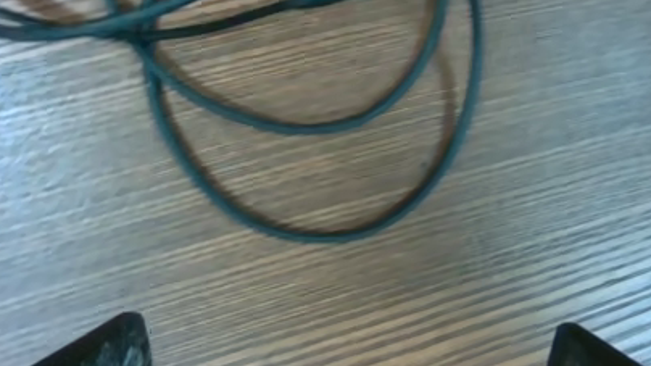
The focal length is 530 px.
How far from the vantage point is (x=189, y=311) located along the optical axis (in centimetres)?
20.7

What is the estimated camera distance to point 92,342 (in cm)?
8.2

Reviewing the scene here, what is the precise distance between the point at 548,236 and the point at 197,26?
163 millimetres

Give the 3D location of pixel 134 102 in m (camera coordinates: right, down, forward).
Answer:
(-0.069, -0.029, 0.192)

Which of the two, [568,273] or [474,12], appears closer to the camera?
[474,12]

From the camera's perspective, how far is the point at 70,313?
0.664 ft

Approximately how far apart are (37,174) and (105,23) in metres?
0.06

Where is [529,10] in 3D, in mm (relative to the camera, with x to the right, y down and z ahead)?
(81, -68, 199)

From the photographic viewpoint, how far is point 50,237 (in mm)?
197

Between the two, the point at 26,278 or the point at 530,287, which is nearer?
the point at 26,278

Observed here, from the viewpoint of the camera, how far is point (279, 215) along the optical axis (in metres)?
0.20

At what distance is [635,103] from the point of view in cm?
21.0

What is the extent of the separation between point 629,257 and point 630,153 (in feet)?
0.15

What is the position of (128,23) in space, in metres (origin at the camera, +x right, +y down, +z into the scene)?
(-0.069, -0.056, 0.185)

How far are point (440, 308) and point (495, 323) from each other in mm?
26

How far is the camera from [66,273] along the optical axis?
200 mm

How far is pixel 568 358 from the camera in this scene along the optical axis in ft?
0.29

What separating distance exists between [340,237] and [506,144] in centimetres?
7.7

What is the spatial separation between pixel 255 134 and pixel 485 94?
3.61 inches

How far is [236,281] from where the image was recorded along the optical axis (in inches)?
8.12

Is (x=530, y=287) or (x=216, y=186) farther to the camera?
(x=530, y=287)
